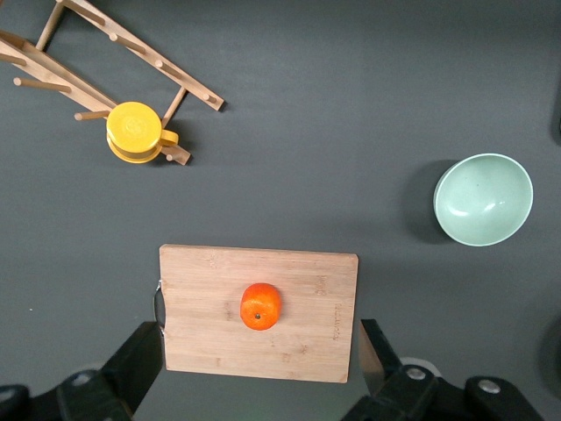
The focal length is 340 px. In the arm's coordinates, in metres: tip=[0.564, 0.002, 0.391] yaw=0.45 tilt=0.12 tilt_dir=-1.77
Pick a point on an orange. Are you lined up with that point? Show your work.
Orange: pixel (261, 304)
Going straight down, the gripper lands at: (294, 207)
Gap right in the image ≈ -0.050 m
Gap up in the image ≈ -0.139 m
Image right, in the arm's axes = (cos(yaw), sin(yaw)) = (cos(0.45), sin(0.45)) = (0.900, 0.435)
Image up, in the arm's axes = (-sin(yaw), cos(yaw)) = (-0.435, 0.900)
Move = gap right × image right + gap up × image up = -0.050 × (0.900, 0.435) + (-0.139) × (-0.435, 0.900) = (0.015, -0.147) m
New position = tip + move = (0.564, 0.002) + (0.015, -0.147) = (0.579, -0.145) m
Length of the move = √(0.015² + (-0.147)²) = 0.148 m
Lined up (within 0.02 m)? 0.148 ≥ 0.02, so no
